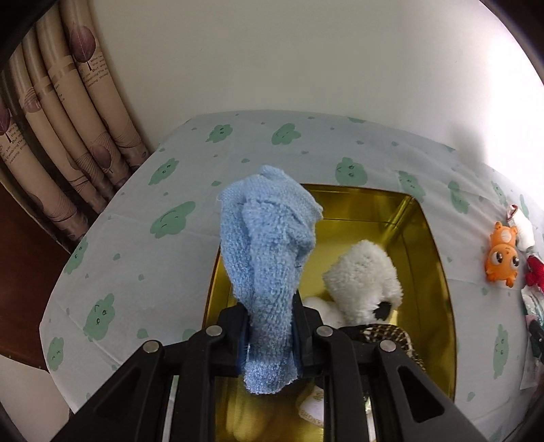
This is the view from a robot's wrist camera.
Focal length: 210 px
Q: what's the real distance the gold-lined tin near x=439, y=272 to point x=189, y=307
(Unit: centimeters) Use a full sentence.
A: The 3D distance between the gold-lined tin near x=439, y=272 and point x=189, y=307 comes to 21.8 cm.
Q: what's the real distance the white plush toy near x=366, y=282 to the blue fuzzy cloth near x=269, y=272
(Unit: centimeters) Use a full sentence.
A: The 3D distance between the white plush toy near x=366, y=282 and the blue fuzzy cloth near x=269, y=272 comes to 8.0 cm.
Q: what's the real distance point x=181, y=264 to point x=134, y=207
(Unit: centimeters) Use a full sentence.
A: The 3D distance between point x=181, y=264 and point x=134, y=207 comes to 14.3 cm.
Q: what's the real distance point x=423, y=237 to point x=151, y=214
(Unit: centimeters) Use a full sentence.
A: The 3D distance between point x=423, y=237 and point x=151, y=214 comes to 31.6 cm.
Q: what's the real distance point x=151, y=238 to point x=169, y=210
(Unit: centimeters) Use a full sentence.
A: The 3D distance between point x=151, y=238 and point x=169, y=210 comes to 4.5 cm.
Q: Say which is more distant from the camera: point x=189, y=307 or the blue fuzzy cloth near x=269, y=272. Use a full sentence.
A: Checking point x=189, y=307 against the blue fuzzy cloth near x=269, y=272, the farther from the camera turns out to be point x=189, y=307.
